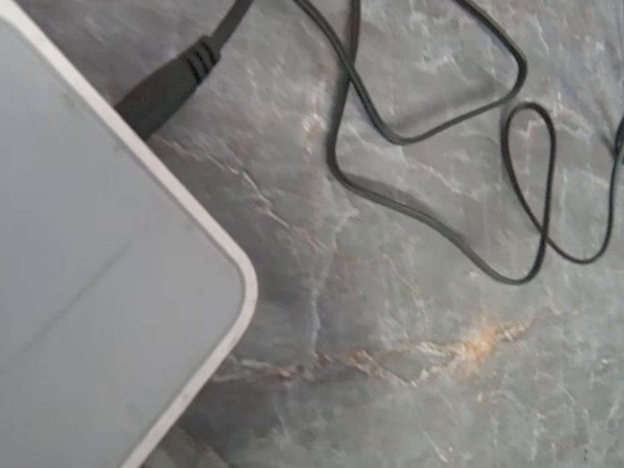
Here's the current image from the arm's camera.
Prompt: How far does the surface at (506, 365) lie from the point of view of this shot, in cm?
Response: approximately 15.4 centimetres

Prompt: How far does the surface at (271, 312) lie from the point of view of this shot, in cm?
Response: approximately 11.3 centimetres

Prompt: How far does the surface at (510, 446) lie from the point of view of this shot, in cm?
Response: approximately 15.2 centimetres

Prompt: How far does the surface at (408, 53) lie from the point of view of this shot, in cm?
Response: approximately 14.3 centimetres

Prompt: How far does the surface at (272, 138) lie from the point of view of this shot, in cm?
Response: approximately 11.8 centimetres

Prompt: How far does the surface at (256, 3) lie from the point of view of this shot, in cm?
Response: approximately 11.9 centimetres

